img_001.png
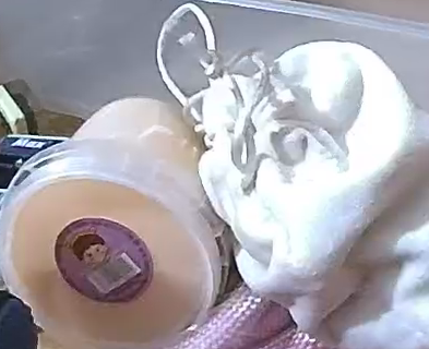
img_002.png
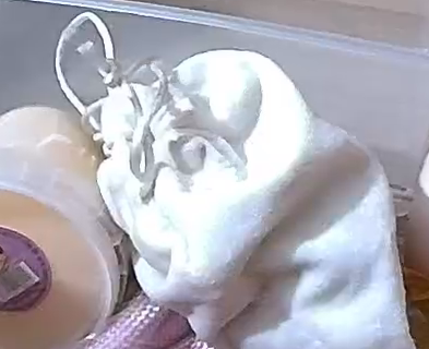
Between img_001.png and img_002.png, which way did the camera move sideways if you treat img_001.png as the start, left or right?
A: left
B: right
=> B
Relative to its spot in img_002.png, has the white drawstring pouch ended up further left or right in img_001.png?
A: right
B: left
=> A
